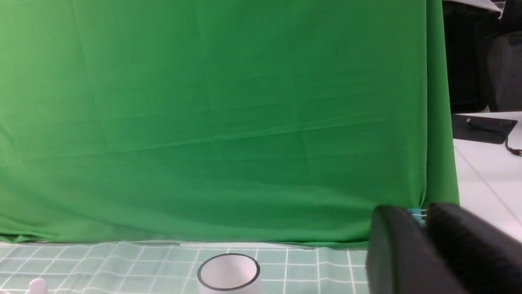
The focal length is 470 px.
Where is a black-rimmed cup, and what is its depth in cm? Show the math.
Position in the image: (228, 273)
Endpoints: (197, 273), (260, 273)
Size in the image = 260 - 197 = 63 px
Actual size ≈ 7.7 cm
Distance = focal length · actual size / size in the image = 470 · 7.7 / 63 = 57.4 cm
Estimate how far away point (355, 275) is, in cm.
66.1
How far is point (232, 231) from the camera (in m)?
0.774
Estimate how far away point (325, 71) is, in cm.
68.4
